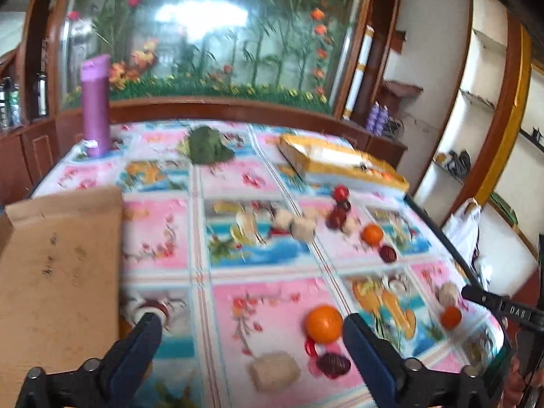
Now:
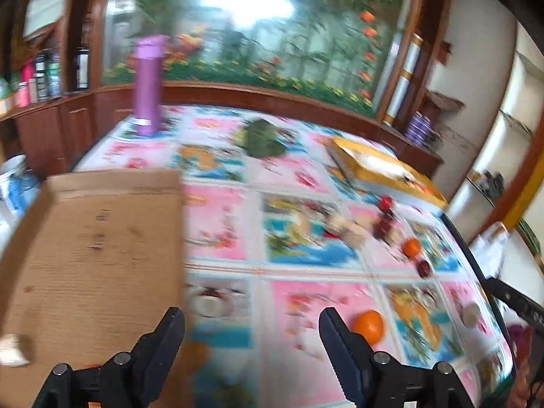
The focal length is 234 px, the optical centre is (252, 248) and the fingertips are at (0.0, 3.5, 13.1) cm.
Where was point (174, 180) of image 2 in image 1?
[117, 197]
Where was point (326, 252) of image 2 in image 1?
[274, 250]
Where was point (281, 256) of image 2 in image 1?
[225, 260]
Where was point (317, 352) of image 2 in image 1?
[265, 356]
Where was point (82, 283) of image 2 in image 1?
[35, 306]
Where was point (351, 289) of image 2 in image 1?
[303, 285]
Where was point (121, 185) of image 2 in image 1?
[69, 208]
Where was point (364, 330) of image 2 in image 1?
[318, 327]
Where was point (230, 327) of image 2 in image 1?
[172, 337]
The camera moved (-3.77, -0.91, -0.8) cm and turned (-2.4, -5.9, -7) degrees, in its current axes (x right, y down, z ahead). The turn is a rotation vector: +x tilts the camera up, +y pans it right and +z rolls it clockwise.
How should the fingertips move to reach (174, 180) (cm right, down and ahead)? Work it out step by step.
Same point in image 1: (117, 197)
Lens distortion: too large to triangulate
Depth ≈ 28.3 cm
Right of the camera ≈ -10.1 cm
Down from the camera ≈ -8.8 cm
Offset = (right, down, depth) − fingertips = (-10.1, -8.8, 28.3) − (0.0, 3.5, 13.1) = (-10.1, -12.3, 15.2) cm
Is that point where the fingertips would close? no
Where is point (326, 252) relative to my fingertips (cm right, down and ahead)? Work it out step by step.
Same point in image 1: (274, 250)
Lens distortion: too large to triangulate
Depth ≈ 27.8 cm
Right of the camera ≈ 9.1 cm
Down from the camera ≈ 0.5 cm
Offset = (right, down, depth) − fingertips = (9.1, 0.5, 27.8) − (0.0, 3.5, 13.1) = (9.1, -3.0, 14.7) cm
Is that point where the fingertips would close? no
